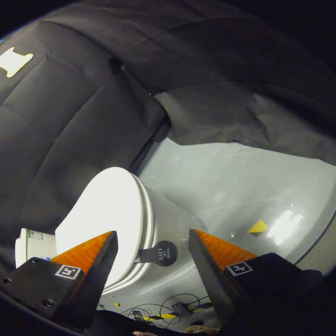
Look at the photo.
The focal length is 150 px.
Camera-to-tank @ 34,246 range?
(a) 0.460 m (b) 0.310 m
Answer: (b) 0.310 m
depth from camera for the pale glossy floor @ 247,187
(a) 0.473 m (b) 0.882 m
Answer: (a) 0.473 m
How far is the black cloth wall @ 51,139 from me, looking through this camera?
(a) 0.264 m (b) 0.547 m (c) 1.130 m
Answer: (b) 0.547 m
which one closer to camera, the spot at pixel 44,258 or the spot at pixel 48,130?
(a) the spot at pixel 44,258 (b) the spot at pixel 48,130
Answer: (a) the spot at pixel 44,258
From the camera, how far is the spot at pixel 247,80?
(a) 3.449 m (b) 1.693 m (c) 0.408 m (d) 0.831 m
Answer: (c) 0.408 m
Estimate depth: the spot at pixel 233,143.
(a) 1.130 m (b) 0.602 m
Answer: (b) 0.602 m
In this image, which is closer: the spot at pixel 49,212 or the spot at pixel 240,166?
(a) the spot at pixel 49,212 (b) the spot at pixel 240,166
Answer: (b) the spot at pixel 240,166
